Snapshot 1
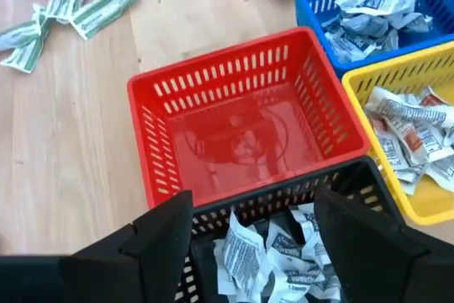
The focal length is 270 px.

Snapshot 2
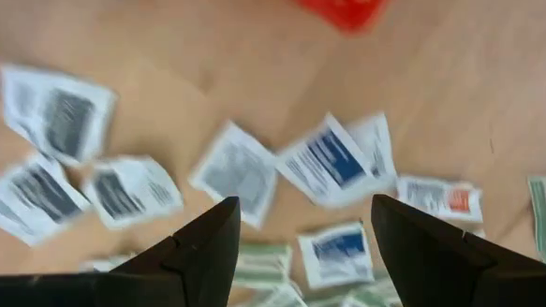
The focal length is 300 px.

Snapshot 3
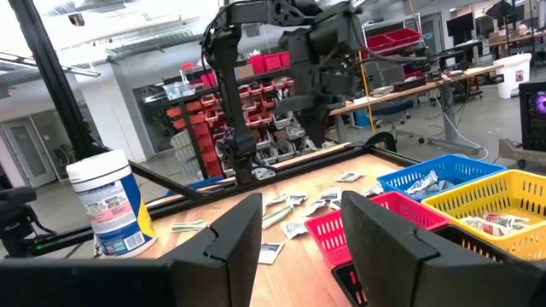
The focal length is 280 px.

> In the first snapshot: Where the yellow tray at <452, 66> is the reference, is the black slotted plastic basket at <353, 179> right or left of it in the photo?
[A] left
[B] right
[A] left
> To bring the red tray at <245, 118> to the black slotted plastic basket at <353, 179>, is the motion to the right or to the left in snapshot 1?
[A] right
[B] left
[A] right
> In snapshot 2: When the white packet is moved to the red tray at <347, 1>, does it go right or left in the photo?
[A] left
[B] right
[B] right
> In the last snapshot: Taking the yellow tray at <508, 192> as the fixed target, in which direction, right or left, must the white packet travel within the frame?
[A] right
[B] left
[A] right
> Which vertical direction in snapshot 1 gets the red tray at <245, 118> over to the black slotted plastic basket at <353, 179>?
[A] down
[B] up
[A] down
